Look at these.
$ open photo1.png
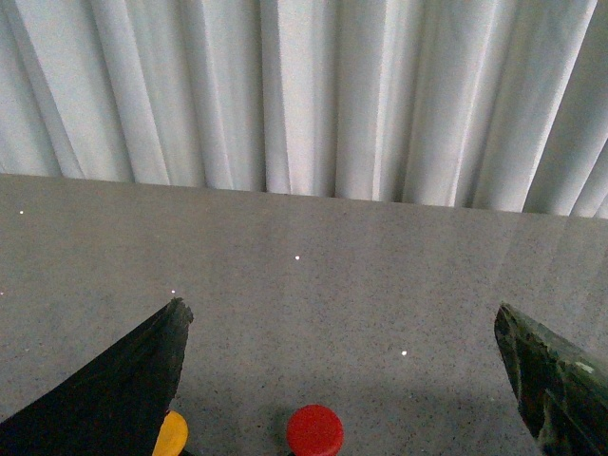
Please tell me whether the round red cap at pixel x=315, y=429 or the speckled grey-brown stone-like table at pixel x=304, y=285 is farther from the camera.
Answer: speckled grey-brown stone-like table
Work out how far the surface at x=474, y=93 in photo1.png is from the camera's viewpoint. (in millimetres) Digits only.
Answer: 568
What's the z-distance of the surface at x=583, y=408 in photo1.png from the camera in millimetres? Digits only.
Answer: 70
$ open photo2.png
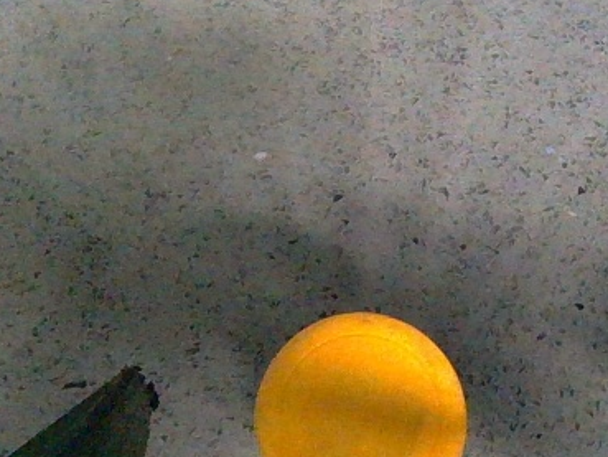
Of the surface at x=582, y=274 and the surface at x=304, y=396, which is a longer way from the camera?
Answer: surface at x=582, y=274
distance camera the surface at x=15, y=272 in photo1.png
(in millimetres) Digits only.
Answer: 497
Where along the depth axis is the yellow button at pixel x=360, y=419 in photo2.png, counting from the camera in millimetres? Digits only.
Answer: 108
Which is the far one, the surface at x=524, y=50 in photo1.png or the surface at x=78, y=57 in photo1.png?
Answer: surface at x=78, y=57 in photo1.png
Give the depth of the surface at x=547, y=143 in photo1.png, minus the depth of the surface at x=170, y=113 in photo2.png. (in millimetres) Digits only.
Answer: 380
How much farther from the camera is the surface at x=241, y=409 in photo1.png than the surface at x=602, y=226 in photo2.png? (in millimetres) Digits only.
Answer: 130
